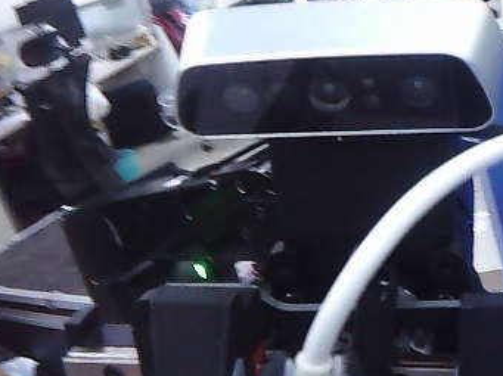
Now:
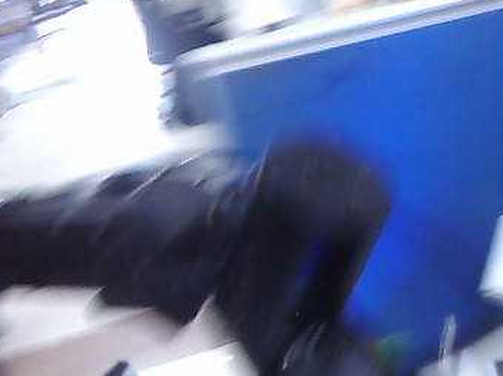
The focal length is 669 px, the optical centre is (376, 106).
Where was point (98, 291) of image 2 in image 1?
moved
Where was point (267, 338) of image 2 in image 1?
moved
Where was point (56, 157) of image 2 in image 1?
hidden
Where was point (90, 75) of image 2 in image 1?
hidden
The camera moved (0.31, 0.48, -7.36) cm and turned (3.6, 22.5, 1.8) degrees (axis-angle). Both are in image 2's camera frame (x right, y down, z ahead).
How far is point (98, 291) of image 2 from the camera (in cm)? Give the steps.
Same point in image 1: it moved, so can't triangulate
Estimated depth ~ 33.4 cm
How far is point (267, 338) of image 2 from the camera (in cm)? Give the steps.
Same point in image 1: it moved, so can't triangulate
Estimated depth ~ 30.5 cm
